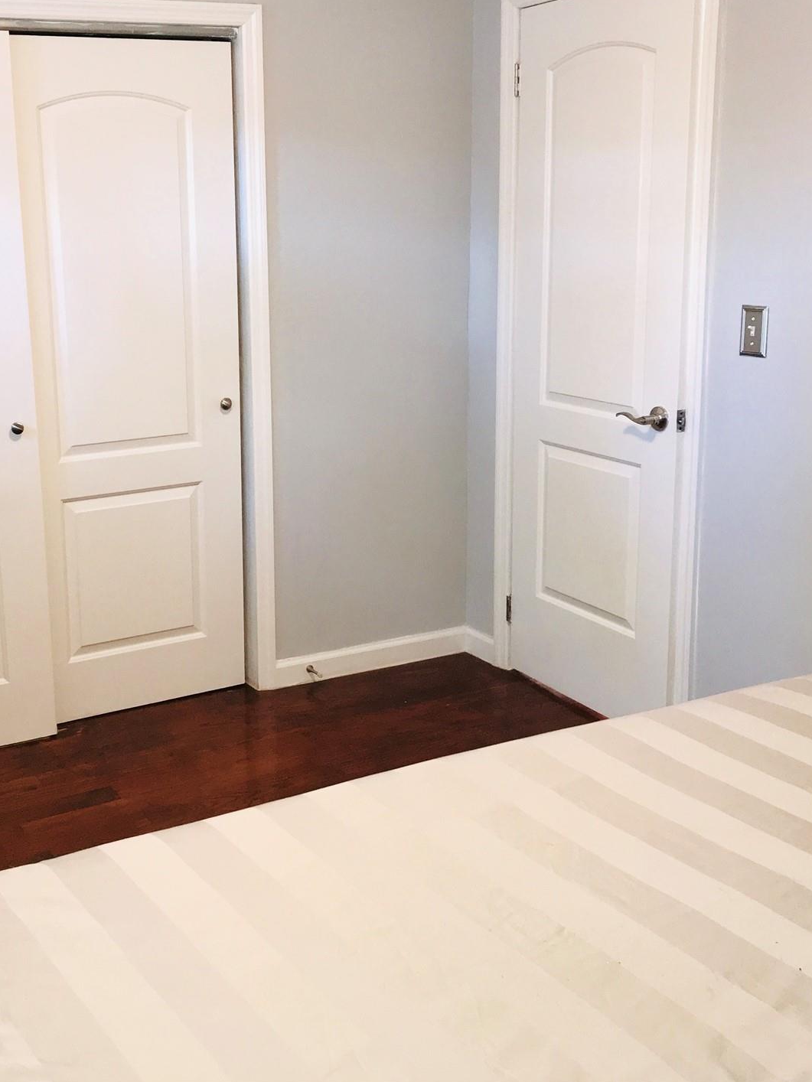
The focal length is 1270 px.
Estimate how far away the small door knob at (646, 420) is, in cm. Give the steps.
Edge pixels: (616, 415), (668, 415)
Real size: about 14.1 cm
Size in the image = 668 - 616 = 52 px
Distance from the camera = focal length * real size / size in the image = 1270 * 14.1 / 52 = 344.4 cm
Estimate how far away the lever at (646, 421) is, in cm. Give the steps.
Edge pixels: (616, 416), (668, 416)
Real size: about 14.0 cm
Size in the image = 668 - 616 = 52 px
Distance from the camera = focal length * real size / size in the image = 1270 * 14.0 / 52 = 341.9 cm
